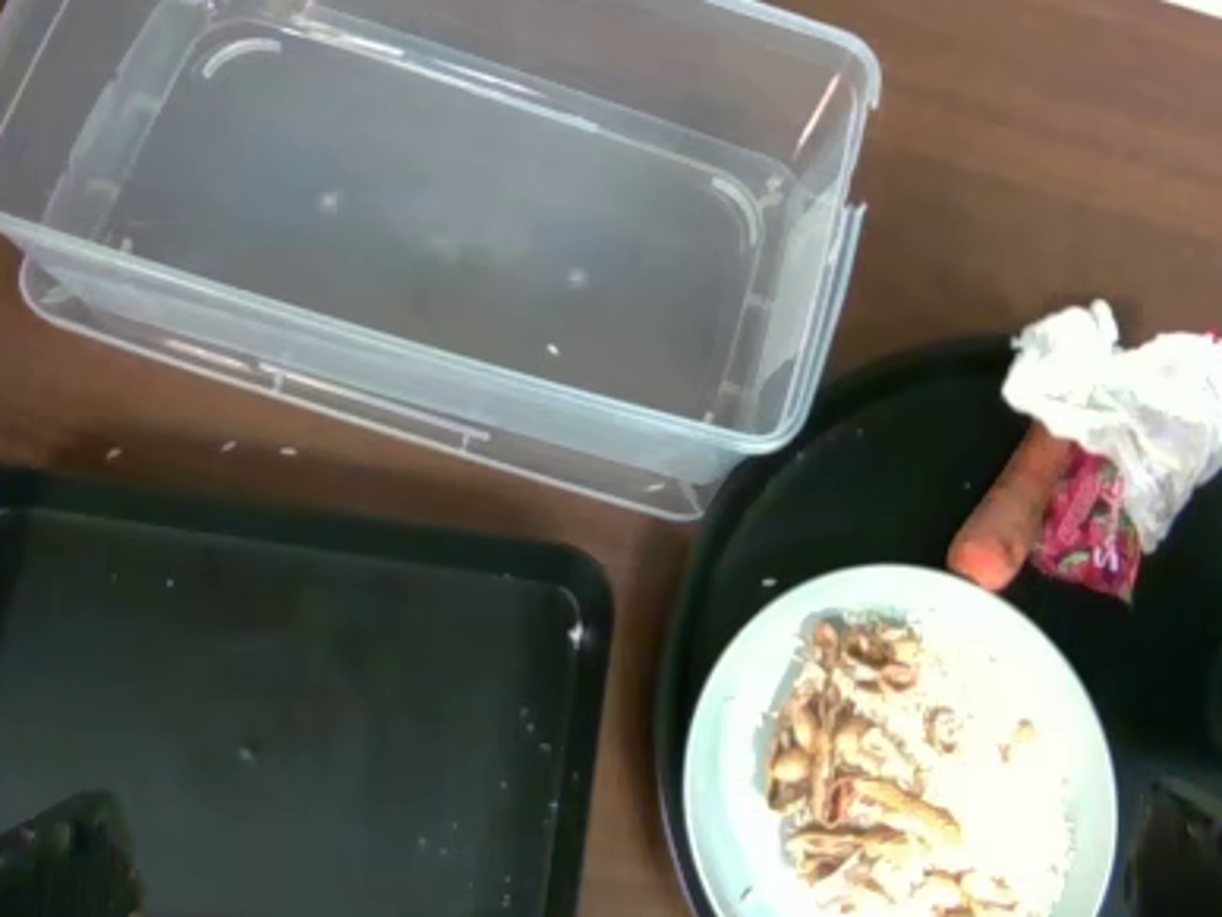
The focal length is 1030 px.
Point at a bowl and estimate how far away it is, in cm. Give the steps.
Location: (965, 619)
Opposite edges: (685, 801), (1116, 801)
Size in the image = 1116 - 685 = 431 px
Physical size: about 18.8 cm
Distance = focal length * physical size / size in the image = 1030 * 18.8 / 431 = 44.9 cm
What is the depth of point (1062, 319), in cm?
46.4
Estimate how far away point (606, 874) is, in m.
0.42
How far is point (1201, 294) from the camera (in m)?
0.54
